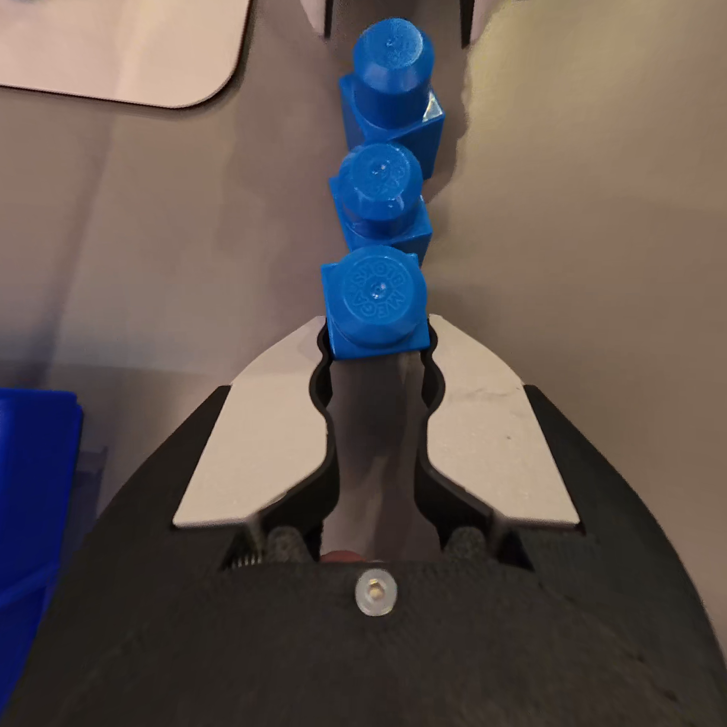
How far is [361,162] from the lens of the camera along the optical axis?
0.343 ft

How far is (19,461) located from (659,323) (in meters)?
0.254

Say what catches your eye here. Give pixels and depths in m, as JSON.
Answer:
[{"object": "end block", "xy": [375, 302], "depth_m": 0.090}]

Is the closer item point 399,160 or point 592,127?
point 399,160

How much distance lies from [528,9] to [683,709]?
256mm

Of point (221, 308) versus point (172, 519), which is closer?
point (172, 519)

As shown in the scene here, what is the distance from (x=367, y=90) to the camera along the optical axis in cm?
11.2

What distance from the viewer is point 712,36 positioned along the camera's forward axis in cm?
15.8

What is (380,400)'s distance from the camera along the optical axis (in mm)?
157

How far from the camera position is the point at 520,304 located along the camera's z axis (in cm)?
15.7

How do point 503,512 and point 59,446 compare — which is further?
point 59,446

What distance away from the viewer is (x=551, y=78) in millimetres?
162

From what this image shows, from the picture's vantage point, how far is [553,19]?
163 millimetres

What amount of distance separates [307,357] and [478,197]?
4.72 inches

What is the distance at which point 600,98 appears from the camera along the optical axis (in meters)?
0.160

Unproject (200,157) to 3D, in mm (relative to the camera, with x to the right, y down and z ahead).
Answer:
(-78, -100, 169)

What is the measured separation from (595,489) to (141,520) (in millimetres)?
84

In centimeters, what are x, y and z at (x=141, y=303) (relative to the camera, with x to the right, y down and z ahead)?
(-10.2, -2.8, 16.6)
